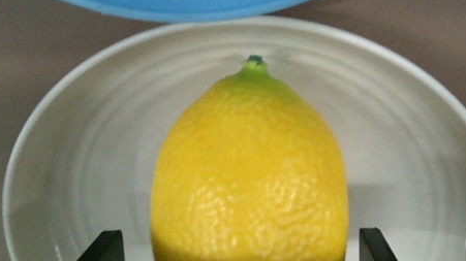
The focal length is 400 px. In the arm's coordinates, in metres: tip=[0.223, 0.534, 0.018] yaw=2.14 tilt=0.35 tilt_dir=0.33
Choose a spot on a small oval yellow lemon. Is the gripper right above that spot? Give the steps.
Small oval yellow lemon: at (249, 201)
Spot straight below the gripper: (247, 206)
Error right in the image ≈ 0.008 m
Error up in the image ≈ 0.050 m
Image right, in the arm's axes = (cos(yaw), sin(yaw)) = (cos(2.14), sin(2.14)) = (-0.539, 0.842)
Image up, in the arm's axes = (-sin(yaw), cos(yaw)) = (-0.842, -0.539)
Move = error right × image right + error up × image up = 0.008 × (-0.539, 0.842) + 0.050 × (-0.842, -0.539) = (-0.046, -0.020) m
New position = tip + move = (0.223, 0.534) + (-0.046, -0.020) = (0.177, 0.514) m
Length of the move = √((-0.046)² + (-0.020)²) = 0.050 m
Lined up (within 0.02 m)? 0.050 ≥ 0.02, so no
